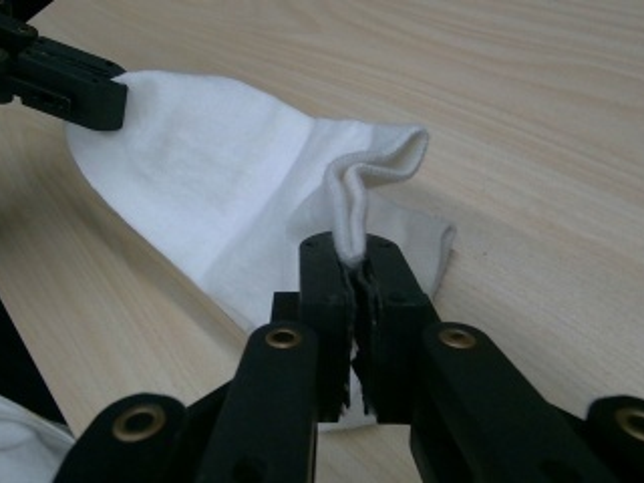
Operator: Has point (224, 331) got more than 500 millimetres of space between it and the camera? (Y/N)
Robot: N.
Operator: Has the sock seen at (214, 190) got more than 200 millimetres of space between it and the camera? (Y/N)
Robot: N.
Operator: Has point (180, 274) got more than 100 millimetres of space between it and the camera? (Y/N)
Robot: Y.
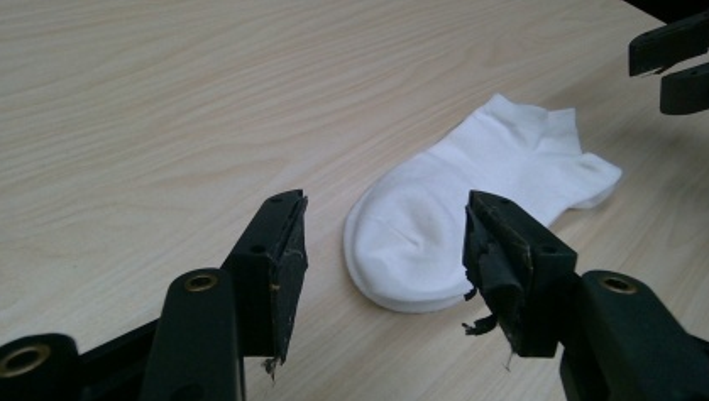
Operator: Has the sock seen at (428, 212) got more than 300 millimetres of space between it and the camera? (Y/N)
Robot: N.
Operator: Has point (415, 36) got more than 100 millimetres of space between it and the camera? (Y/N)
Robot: Y.
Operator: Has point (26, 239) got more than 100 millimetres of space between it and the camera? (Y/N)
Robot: Y.
